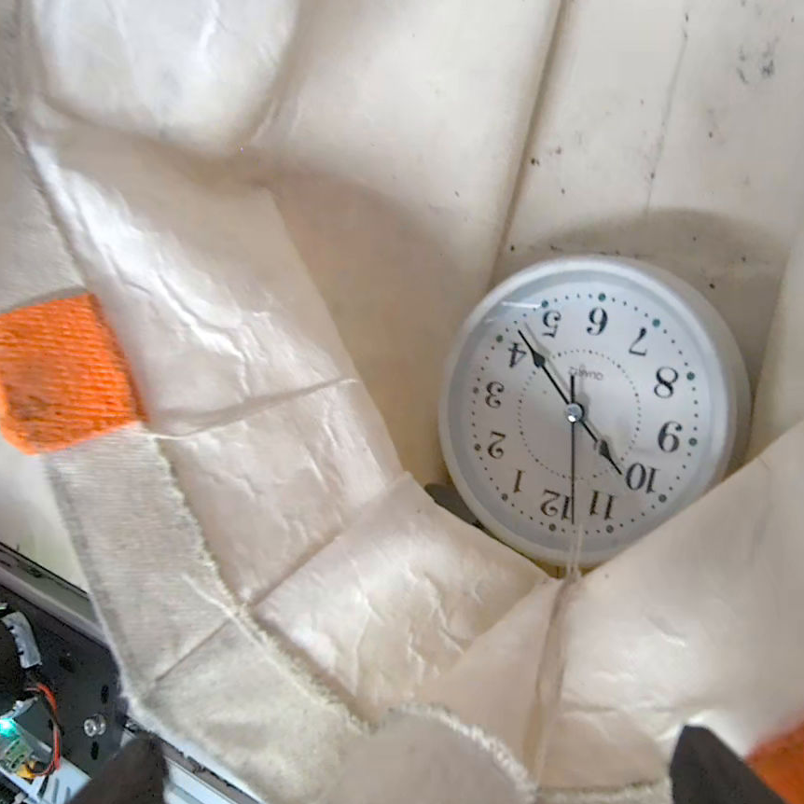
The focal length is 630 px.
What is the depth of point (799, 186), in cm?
23.5
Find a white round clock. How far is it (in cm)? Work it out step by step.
Position in the image: (591, 411)
Endpoints: (459, 495), (710, 308)
Size in pixels = sqrt((710 - 459)^2 + (495 - 308)^2) = 313 px
Physical size: about 10.7 cm
Distance from the camera = focal length * physical size / size in pixels = 630 * 10.7 / 313 = 21.5 cm
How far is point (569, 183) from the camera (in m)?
0.267
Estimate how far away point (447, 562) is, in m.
0.212
